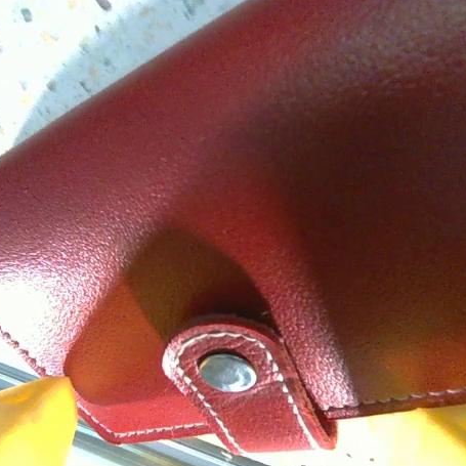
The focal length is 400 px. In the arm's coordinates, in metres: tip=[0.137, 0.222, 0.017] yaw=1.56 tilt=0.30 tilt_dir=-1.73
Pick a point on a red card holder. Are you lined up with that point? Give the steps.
Red card holder: at (245, 172)
Where the gripper would land: (221, 396)
Gap right in the picture: about 0.007 m
Gap up in the picture: about 0.055 m
Picture right, in the arm's axes = (cos(yaw), sin(yaw)) = (cos(1.56), sin(1.56)) = (0.011, 1.000)
Picture up, in the arm's axes = (-sin(yaw), cos(yaw)) = (-1.000, 0.011)
Move = gap right * picture right + gap up * picture up = 0.007 * (0.011, 1.000) + 0.055 * (-1.000, 0.011) = (-0.055, 0.008) m
Goal = tip + move = (0.137, 0.222) + (-0.055, 0.008) = (0.082, 0.230) m
Distance to move = sqrt((-0.055)^2 + 0.008^2) = 0.056 m
Lined up (within 0.02 m)? 0.056 >= 0.02, so no
